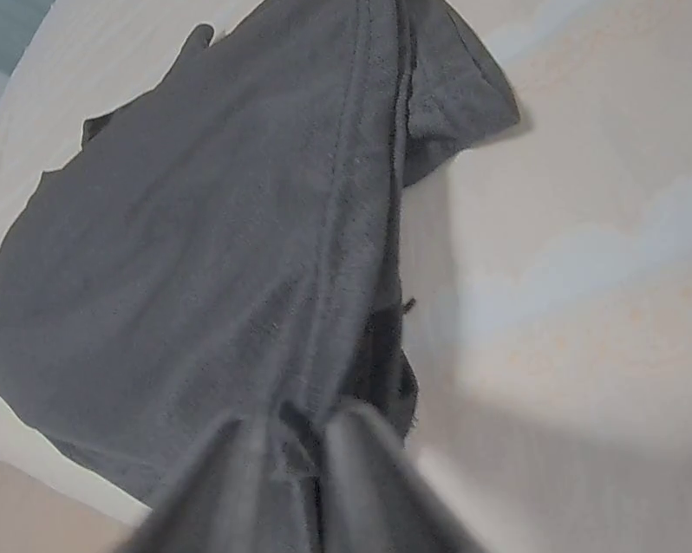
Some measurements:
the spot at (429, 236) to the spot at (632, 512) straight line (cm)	8.2
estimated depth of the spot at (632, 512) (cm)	8.3
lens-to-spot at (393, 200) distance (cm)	11.6
